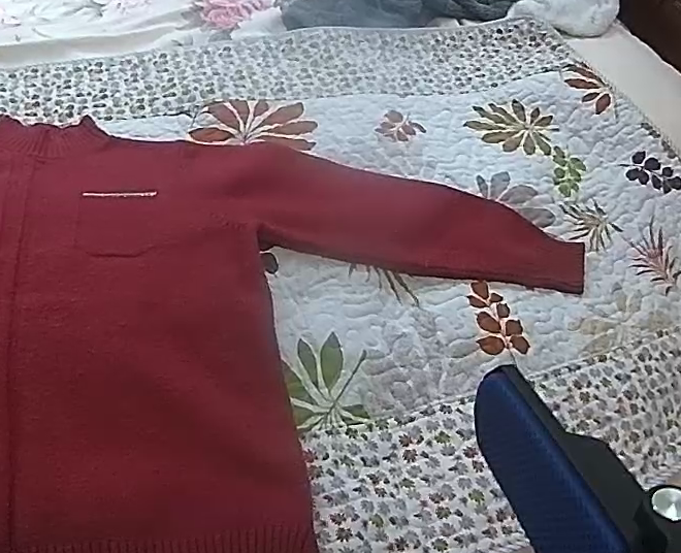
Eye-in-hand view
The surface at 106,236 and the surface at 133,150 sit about 15.8 cm from each other.
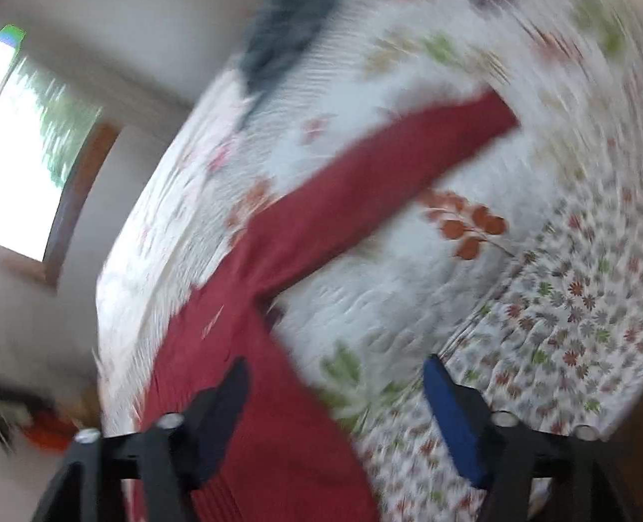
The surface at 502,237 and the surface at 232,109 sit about 93.1 cm from each other.
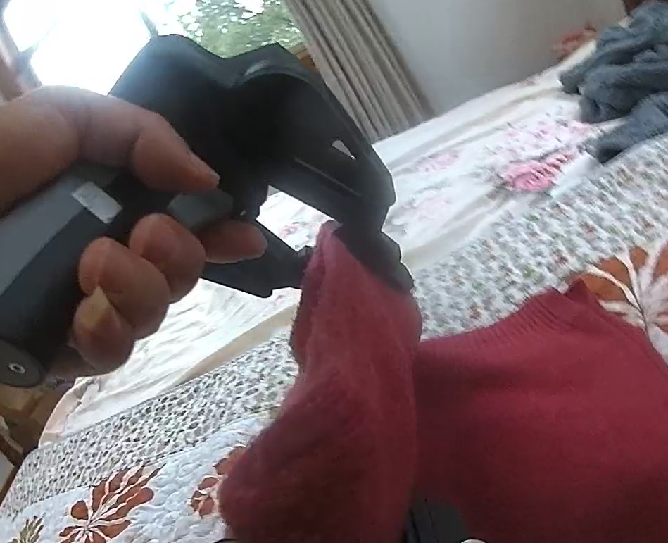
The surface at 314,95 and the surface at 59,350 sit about 12.7 cm from each other.
